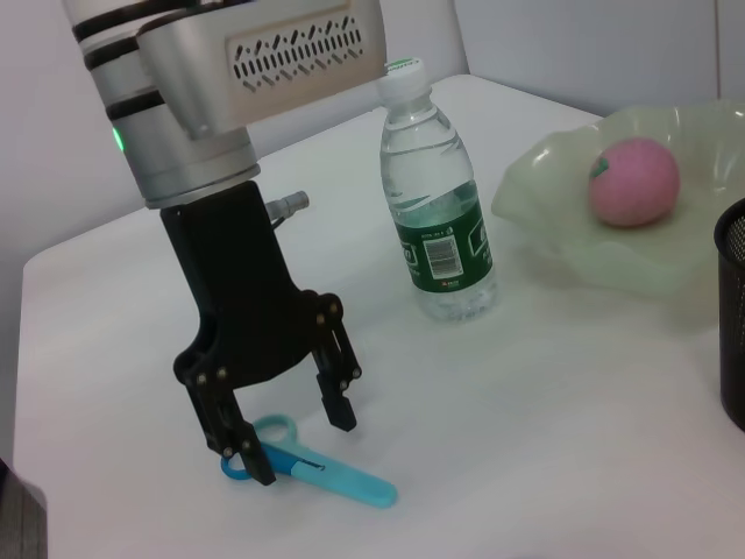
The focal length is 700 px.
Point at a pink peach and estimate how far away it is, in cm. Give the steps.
Location: (633, 179)
Opposite edges: (634, 138), (634, 226)
Span in the image = 226 - 138 = 88 px
Actual span ≈ 6.6 cm
Depth = focal length × actual span / span in the image = 700 × 6.6 / 88 = 52.5 cm
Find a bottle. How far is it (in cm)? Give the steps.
Location: (438, 199)
Opposite edges: (401, 59), (459, 319)
Span in the image = √((459 - 401)² + (319 - 59)²) = 266 px
Actual span ≈ 17.9 cm
Depth = focal length × actual span / span in the image = 700 × 17.9 / 266 = 47.1 cm
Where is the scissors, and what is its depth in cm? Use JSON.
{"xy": [338, 480], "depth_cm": 40.1}
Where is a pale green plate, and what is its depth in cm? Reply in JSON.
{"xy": [558, 238], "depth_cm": 53.5}
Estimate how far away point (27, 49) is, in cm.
75.1
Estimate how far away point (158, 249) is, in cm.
74.8
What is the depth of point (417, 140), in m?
0.43
